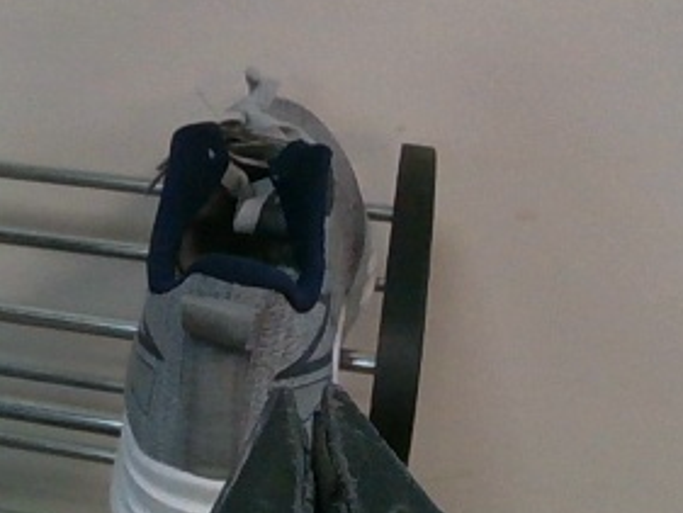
Query: Can you tell how far the point at [198, 61] is from the camera? Report lengths in inches. Round it. Answer in JSON.
Result: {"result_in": 21}
Query: Is the point at [190, 244] farther from the camera than the point at [565, 159], or is it the other way around? Answer in JSON.
Result: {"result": "point at [565, 159]"}
Query: For this image, determine the depth of the point at [137, 125]. Report lengths in inches. Round it. Answer in JSON.
Result: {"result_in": 22}
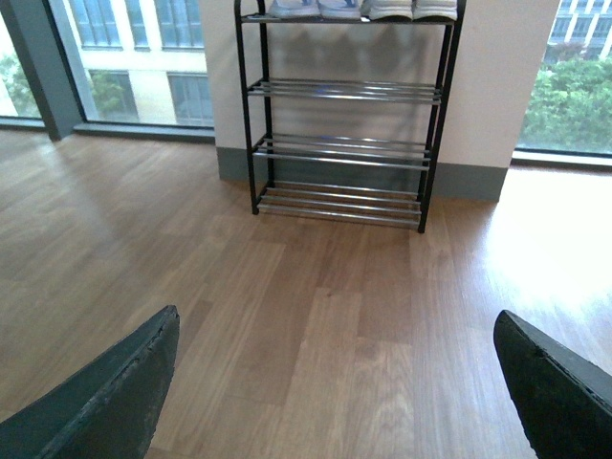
Query: Can you tell how far the point at [394, 222] is from the camera? Report lengths in inches. Round it. Answer in JSON.
Result: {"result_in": 43}
Query: Is the point at [186, 196] farther from the camera than the point at [564, 240], or is it the other way around? Answer in JSON.
Result: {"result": "point at [186, 196]"}
Query: For this image, determine the depth of the point at [558, 73]. Report lengths in inches. Round it. Answer in JSON.
Result: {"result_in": 48}
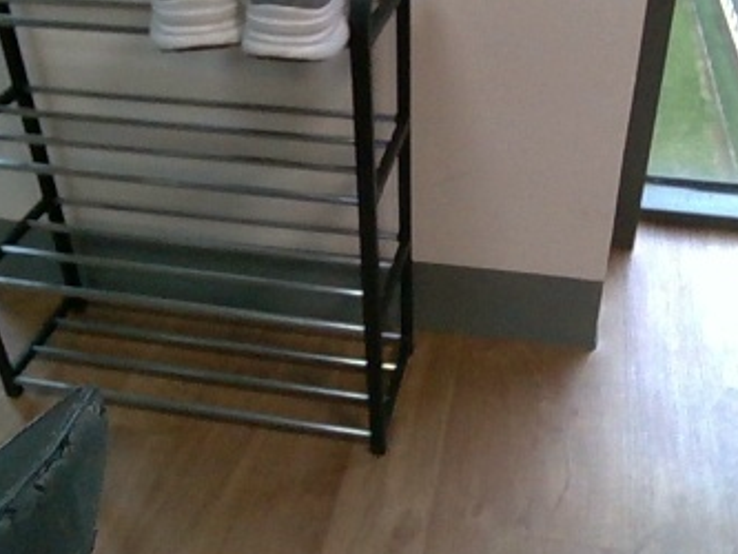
Query: Can you tell how far the point at [448, 85] is from the camera? Report lengths in inches. Round it. Answer in JSON.
Result: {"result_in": 41}
Query: Is the point at [369, 58] farther from the camera than the point at [207, 406], or is it the other way around? Answer in JSON.
Result: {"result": "point at [207, 406]"}
Query: For this image, determine the depth of the point at [555, 366]. Report lengths in inches. Round it. Answer in JSON.
Result: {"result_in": 45}
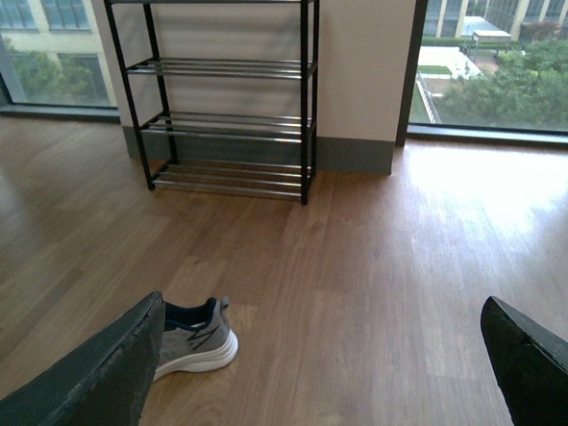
Query: Can you tell how far the point at [150, 289] is from the camera? Report lengths in inches. Round it. Answer in JSON.
Result: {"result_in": 33}
Query: Is the point at [367, 170] farther from the camera than the point at [329, 372], or is it the other way around? Answer in JSON.
Result: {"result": "point at [367, 170]"}
Query: For this image, determine the depth of the point at [198, 412]. Report lengths in inches. Round it. Answer in JSON.
Result: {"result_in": 24}
